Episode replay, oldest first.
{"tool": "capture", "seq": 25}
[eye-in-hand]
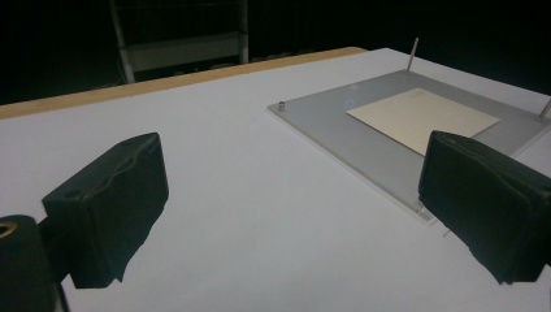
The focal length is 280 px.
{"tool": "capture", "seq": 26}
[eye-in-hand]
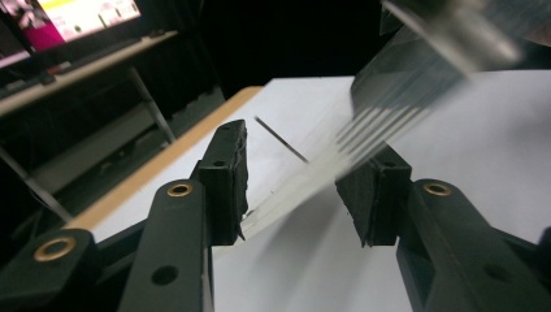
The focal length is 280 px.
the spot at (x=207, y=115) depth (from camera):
2.474 m
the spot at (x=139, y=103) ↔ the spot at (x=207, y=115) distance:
0.680 m
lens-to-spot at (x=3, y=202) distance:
1.447 m
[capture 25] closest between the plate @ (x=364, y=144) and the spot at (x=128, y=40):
the plate @ (x=364, y=144)
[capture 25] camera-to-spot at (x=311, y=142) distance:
0.339 m
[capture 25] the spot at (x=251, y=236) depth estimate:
0.221 m
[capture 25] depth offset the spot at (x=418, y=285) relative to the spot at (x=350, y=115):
-0.204 m
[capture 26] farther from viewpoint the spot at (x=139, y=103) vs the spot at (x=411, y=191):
the spot at (x=139, y=103)
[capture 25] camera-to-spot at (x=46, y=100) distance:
0.428 m
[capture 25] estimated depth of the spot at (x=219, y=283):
0.188 m
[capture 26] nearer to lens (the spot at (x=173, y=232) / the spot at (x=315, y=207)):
the spot at (x=173, y=232)
